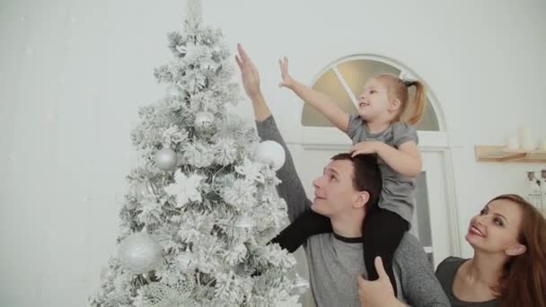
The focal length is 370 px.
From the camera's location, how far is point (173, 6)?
1.72 m

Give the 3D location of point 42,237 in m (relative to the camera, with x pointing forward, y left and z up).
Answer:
(1.43, 0.89, -0.33)

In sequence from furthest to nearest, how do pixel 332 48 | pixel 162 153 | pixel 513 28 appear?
pixel 513 28
pixel 332 48
pixel 162 153

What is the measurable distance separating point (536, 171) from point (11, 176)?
2.83 metres

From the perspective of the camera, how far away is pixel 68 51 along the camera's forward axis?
1.56 metres

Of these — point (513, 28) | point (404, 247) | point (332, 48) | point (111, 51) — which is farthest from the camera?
point (513, 28)

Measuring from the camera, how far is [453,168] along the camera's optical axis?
2.13 metres

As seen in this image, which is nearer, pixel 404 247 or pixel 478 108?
pixel 404 247

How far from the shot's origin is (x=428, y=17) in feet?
7.29

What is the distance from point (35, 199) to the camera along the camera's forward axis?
56.5 inches

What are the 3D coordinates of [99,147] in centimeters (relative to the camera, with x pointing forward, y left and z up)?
(154, 72, 2)

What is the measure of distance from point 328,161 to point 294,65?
528 millimetres

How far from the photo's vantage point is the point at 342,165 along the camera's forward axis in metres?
1.30

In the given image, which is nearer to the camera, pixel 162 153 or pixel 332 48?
pixel 162 153

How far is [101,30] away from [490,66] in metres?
2.24

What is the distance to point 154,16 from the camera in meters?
1.69

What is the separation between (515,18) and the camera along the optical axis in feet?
8.04

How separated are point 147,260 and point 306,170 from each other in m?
1.16

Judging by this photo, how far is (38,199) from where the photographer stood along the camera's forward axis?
1438 mm

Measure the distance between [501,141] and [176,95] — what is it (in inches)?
84.2

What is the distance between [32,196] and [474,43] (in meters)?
2.52

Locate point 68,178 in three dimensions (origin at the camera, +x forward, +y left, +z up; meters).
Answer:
(1.48, 0.82, -0.10)

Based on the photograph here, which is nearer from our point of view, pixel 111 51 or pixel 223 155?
pixel 223 155
